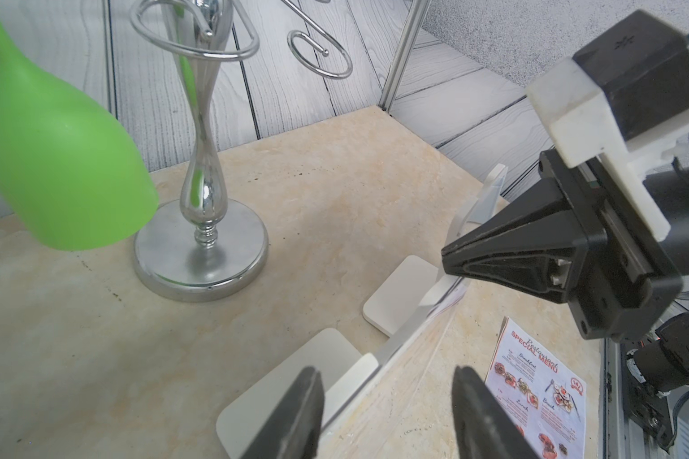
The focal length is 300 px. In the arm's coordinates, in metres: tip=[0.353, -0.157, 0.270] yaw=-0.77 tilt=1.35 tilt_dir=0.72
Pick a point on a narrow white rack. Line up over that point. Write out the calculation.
Narrow white rack: at (307, 354)
Going straight down, the gripper lands at: (338, 431)
Offset right in the picture ≈ -0.001 m
Offset up in the picture ≈ 0.119 m
Picture right, in the arm's axes = (cos(yaw), sin(yaw)) = (cos(-0.77), sin(-0.77)) = (0.718, -0.696)
Picture up, in the arm's axes = (-sin(yaw), cos(yaw)) = (0.696, 0.718)
Move = offset right · picture right + offset up · picture up = -0.001 · (0.718, -0.696) + 0.119 · (0.696, 0.718) = (0.082, 0.086) m
Target = tip + move = (0.353, -0.157) + (0.082, 0.086) = (0.435, -0.071) m
Distance to move = √(0.082² + 0.086²) = 0.119 m
Already lined up (within 0.02 m)? 0.119 ≥ 0.02, so no
